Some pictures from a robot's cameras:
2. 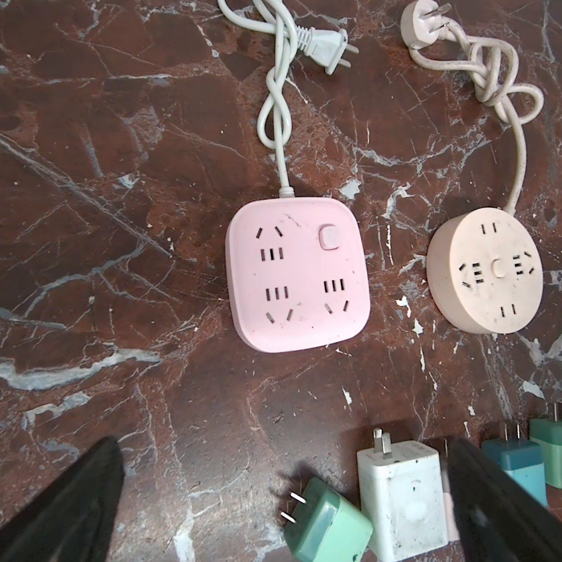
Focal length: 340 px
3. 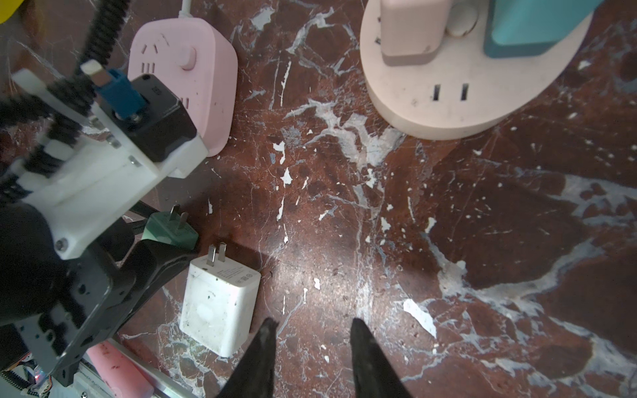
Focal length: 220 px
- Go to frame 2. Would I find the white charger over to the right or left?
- right
